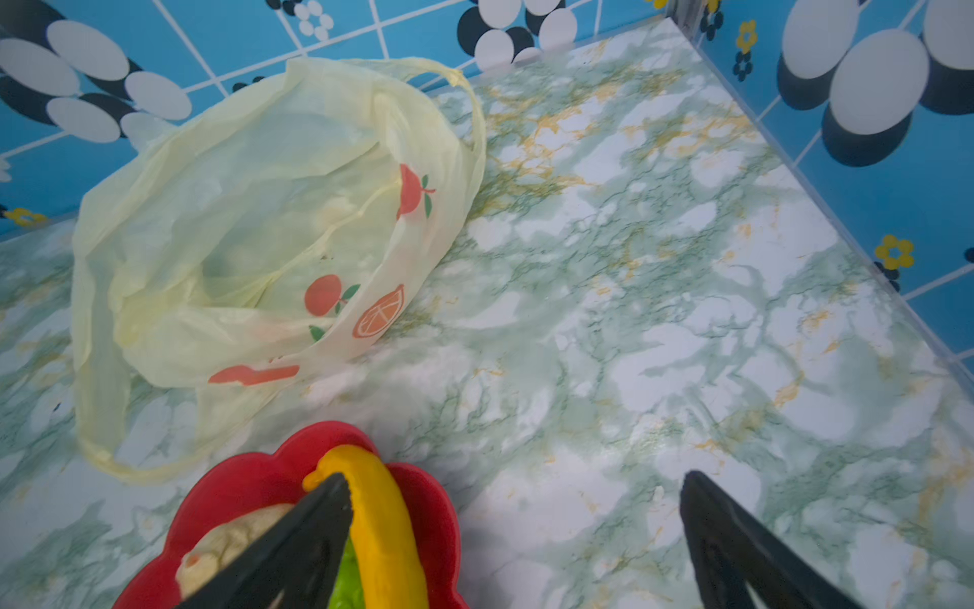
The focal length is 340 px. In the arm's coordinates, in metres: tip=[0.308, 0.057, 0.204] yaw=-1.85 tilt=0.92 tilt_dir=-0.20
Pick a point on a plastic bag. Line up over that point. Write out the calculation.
Plastic bag: pixel (279, 218)
Where the gripper would land: (534, 480)
Gap right in the image ≈ -0.294 m
Gap up in the image ≈ 0.257 m
Image right, in the arm's axes = (cos(yaw), sin(yaw)) = (cos(-1.85), sin(-1.85)) = (-0.276, -0.961)
Image up, in the arm's axes = (-sin(yaw), cos(yaw)) = (0.961, -0.276)
Move = gap right · image right + gap up · image up = -0.294 · (-0.276, -0.961) + 0.257 · (0.961, -0.276) = (0.328, 0.212) m
Goal = tip + move = (0.308, 0.057) + (0.328, 0.212) = (0.636, 0.269) m
Distance to move = √(0.328² + 0.212²) = 0.391 m
Lined up already (within 0.02 m)? 0.391 ≥ 0.02, so no
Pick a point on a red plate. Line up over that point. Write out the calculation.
Red plate: pixel (255, 480)
Where the gripper would land: (534, 480)
Gap right in the image ≈ -0.211 m
Gap up in the image ≈ -0.001 m
Image right, in the arm's axes = (cos(yaw), sin(yaw)) = (cos(-1.85), sin(-1.85)) = (-0.276, -0.961)
Image up, in the arm's axes = (-sin(yaw), cos(yaw)) = (0.961, -0.276)
Move = gap right · image right + gap up · image up = -0.211 · (-0.276, -0.961) + (-0.001) · (0.961, -0.276) = (0.057, 0.203) m
Goal = tip + move = (0.308, 0.057) + (0.057, 0.203) = (0.365, 0.260) m
Distance to move = √(0.057² + 0.203²) = 0.211 m
Lined up already (within 0.02 m)? 0.211 ≥ 0.02, so no
